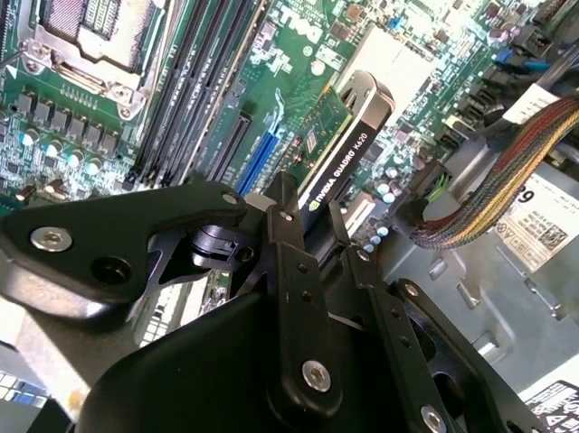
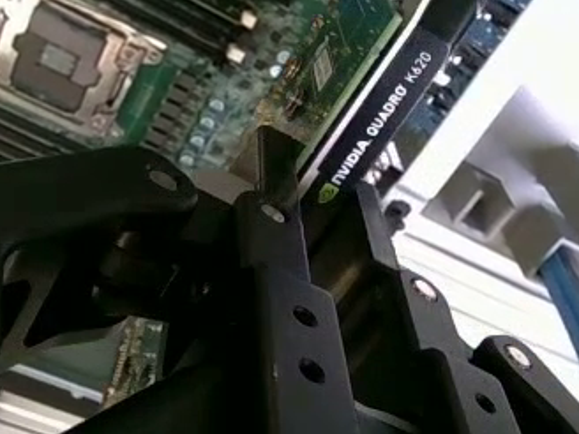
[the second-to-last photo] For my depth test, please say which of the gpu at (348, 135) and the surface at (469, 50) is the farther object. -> the surface at (469, 50)
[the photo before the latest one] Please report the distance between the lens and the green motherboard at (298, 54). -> ~21cm
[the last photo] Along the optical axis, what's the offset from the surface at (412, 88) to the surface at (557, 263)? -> ~32cm
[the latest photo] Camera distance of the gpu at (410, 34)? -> ~13cm
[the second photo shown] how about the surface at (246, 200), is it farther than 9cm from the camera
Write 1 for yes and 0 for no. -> 1
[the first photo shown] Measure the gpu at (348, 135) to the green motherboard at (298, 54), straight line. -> ~11cm
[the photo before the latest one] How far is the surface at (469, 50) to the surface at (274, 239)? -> ~19cm
